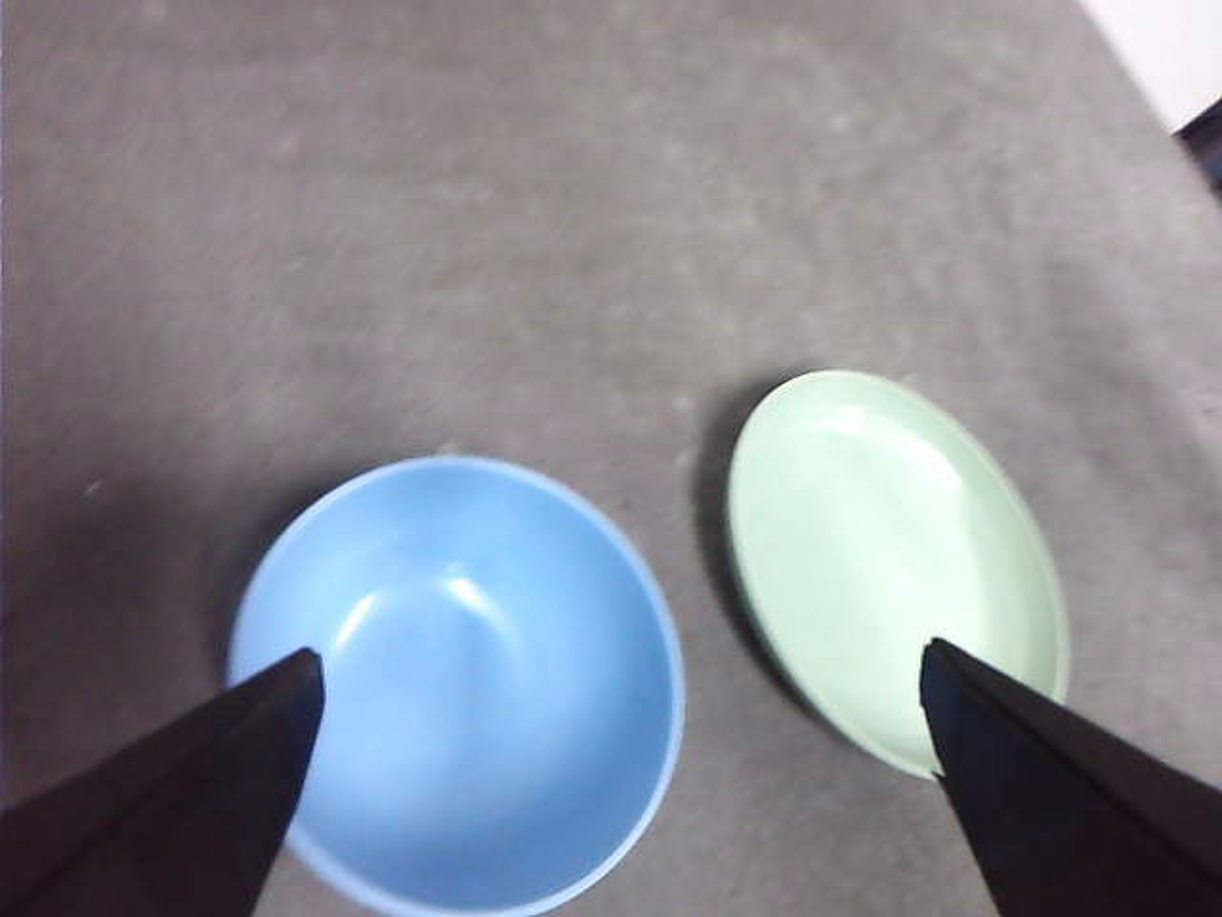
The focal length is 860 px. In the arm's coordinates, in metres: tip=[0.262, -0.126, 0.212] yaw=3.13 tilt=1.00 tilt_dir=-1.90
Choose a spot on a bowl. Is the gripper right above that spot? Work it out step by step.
Bowl: at (461, 684)
Where the gripper would land: (375, 847)
Offset right in the picture ≈ 0.025 m
Offset up in the picture ≈ 0.055 m
Picture right, in the arm's axes = (cos(yaw), sin(yaw)) = (cos(3.13), sin(3.13)) = (-1.000, 0.012)
Picture up, in the arm's axes = (-sin(yaw), cos(yaw)) = (-0.012, -1.000)
Move = offset right × picture right + offset up × picture up = 0.025 × (-1.000, 0.012) + 0.055 × (-0.012, -1.000) = (-0.026, -0.055) m
New position = tip + move = (0.262, -0.126) + (-0.026, -0.055) = (0.236, -0.181) m
Length of the move = √((-0.026)² + (-0.055)²) = 0.061 m
Lined up (within 0.02 m)? 0.061 ≥ 0.02, so no
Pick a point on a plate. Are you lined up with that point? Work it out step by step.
Plate: at (896, 566)
Where the gripper would land: (375, 847)
Offset right in the picture ≈ 0.236 m
Offset up in the picture ≈ 0.143 m
Picture right, in the arm's axes = (cos(yaw), sin(yaw)) = (cos(3.13), sin(3.13)) = (-1.000, 0.012)
Picture up, in the arm's axes = (-sin(yaw), cos(yaw)) = (-0.012, -1.000)
Move = offset right × picture right + offset up × picture up = 0.236 × (-1.000, 0.012) + 0.143 × (-0.012, -1.000) = (-0.238, -0.140) m
New position = tip + move = (0.262, -0.126) + (-0.238, -0.140) = (0.024, -0.266) m
Length of the move = √((-0.238)² + (-0.140)²) = 0.276 m
Lined up (within 0.02 m)? 0.276 ≥ 0.02, so no
